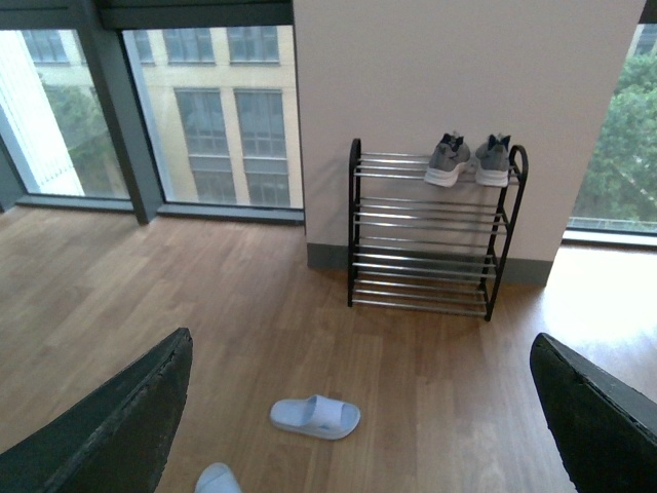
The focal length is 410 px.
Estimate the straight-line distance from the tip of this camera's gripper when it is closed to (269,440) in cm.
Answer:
95.2

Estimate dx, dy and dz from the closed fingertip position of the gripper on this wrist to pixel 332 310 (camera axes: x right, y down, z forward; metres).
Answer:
(0.002, 0.167, 1.208)

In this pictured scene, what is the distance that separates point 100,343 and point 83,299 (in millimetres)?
258

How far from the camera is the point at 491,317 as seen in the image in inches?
49.63

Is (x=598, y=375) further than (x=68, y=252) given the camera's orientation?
No

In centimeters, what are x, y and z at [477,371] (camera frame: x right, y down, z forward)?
(39.9, 32.1, 109.0)

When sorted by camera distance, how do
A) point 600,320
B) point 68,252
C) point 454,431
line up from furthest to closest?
point 68,252
point 600,320
point 454,431

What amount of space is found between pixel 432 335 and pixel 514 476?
0.424m

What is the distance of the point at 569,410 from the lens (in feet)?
0.279

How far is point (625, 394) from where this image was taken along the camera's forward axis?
0.076 metres

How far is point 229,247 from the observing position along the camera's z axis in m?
1.647

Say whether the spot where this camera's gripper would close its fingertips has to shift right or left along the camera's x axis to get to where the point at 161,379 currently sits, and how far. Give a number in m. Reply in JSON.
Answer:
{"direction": "left", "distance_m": 0.042}

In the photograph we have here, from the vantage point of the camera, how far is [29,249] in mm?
1666

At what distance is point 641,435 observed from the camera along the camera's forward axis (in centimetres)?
6.8

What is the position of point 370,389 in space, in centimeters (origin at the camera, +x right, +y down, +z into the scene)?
(10.6, 35.5, 104.8)

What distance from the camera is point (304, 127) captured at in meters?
1.127

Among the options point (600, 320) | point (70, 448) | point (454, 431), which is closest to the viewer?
point (70, 448)

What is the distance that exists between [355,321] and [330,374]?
215 millimetres

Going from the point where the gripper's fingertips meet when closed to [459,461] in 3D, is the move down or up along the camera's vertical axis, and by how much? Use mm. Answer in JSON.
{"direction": "down", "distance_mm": 439}

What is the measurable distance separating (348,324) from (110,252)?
1040 millimetres

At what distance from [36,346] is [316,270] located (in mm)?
906

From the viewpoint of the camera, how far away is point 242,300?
4.457 ft

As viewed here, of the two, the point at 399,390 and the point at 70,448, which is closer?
the point at 70,448

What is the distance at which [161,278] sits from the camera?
1474 mm

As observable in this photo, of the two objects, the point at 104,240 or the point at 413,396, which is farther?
the point at 104,240

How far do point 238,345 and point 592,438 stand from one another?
117.6cm

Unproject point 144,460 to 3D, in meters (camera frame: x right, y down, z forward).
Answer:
(-0.036, 0.041, 0.080)
